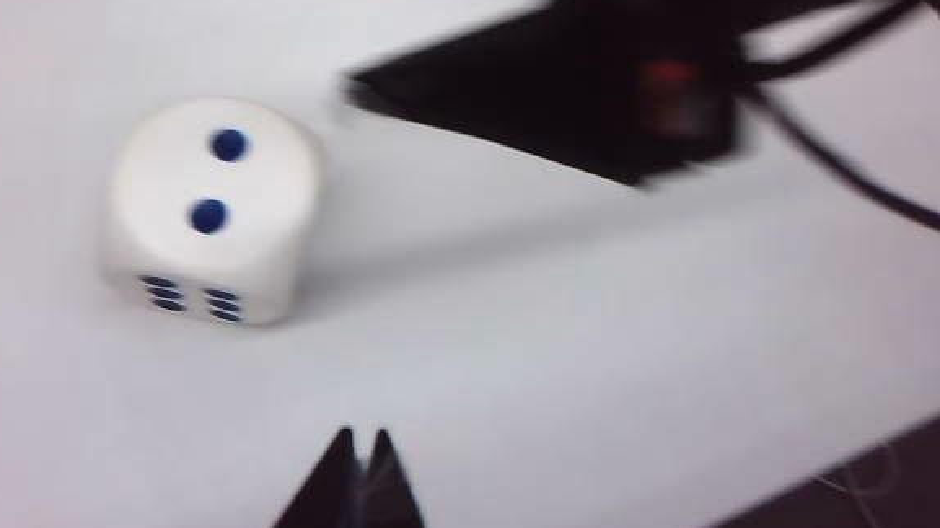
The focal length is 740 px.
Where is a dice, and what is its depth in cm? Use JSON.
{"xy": [215, 207], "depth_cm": 29.6}
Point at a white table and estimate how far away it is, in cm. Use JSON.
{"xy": [631, 339], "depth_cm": 40.2}
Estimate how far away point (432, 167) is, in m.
0.42
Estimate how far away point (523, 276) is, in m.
0.40
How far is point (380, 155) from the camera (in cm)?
41.6
